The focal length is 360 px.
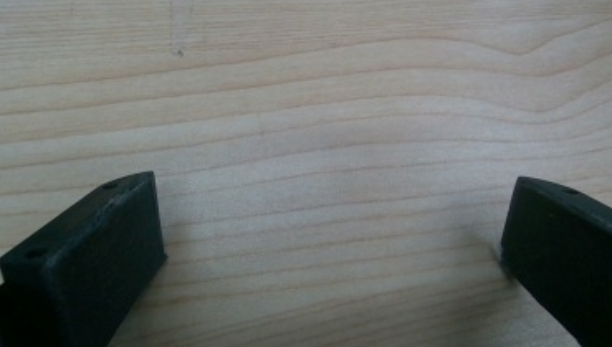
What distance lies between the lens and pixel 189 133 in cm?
11.2

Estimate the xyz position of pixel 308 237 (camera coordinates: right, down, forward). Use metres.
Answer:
(0.001, 0.017, 0.099)

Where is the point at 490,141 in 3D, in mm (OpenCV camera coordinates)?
(58, -10, 114)

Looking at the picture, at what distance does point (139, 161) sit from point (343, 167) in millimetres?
61

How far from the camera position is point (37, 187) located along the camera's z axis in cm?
10.2

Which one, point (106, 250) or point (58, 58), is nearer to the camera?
point (106, 250)

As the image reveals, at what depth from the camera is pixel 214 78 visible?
4.77 inches

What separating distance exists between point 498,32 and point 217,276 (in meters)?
0.130

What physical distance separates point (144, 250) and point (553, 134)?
124 mm

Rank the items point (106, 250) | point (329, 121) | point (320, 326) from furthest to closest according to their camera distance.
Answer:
point (329, 121)
point (320, 326)
point (106, 250)

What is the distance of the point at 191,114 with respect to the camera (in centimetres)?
11.5

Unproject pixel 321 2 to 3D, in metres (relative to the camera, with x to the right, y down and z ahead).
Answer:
(0.006, -0.066, 0.138)

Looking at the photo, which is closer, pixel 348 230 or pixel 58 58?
pixel 348 230

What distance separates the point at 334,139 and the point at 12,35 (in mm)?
122

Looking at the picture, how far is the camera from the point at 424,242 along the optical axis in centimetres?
9.9

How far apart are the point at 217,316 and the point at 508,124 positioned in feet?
0.346

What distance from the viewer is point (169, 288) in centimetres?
9.2

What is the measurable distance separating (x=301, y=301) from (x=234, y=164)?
1.74 inches

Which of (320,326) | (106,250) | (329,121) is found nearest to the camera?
(106,250)

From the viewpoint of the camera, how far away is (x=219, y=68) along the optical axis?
0.404 feet

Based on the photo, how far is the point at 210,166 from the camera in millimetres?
107

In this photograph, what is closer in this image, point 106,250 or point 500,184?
point 106,250

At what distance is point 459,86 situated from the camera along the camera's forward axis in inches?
4.85
